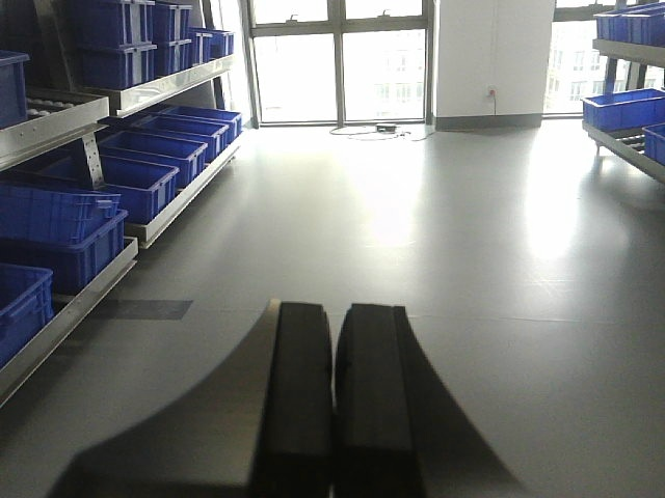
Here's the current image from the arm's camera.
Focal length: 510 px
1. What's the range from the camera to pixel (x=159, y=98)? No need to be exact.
2.48 m
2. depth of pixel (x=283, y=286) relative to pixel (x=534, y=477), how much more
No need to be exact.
0.87 m
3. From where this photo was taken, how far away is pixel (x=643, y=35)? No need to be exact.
2.75 m
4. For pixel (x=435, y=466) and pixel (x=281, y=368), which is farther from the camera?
Pixel (x=281, y=368)
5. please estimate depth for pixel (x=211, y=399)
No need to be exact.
0.08 m
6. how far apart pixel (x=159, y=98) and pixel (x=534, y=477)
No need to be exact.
2.18 m
